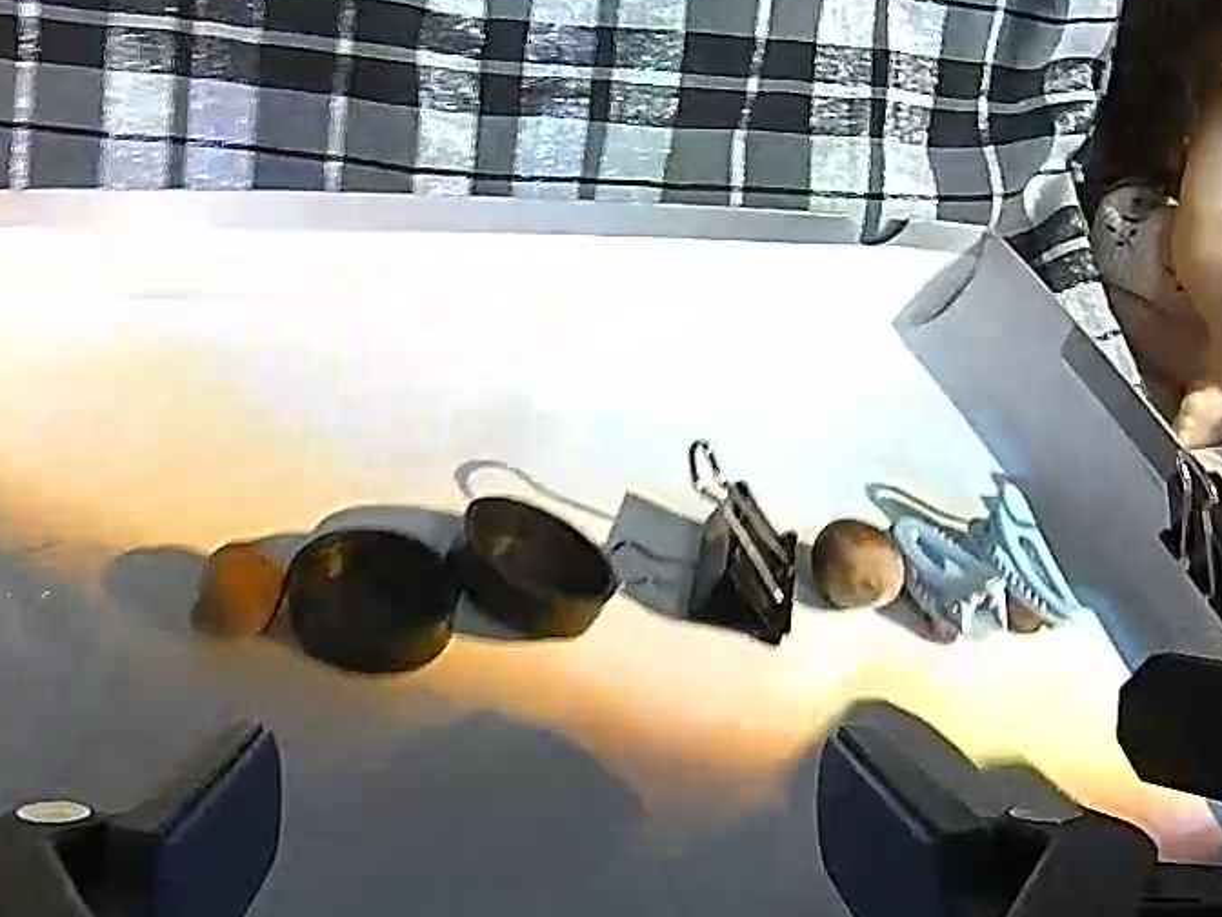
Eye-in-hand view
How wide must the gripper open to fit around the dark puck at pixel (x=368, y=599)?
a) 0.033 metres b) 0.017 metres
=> a
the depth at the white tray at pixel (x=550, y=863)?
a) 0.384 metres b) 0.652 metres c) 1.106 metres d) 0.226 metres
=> d
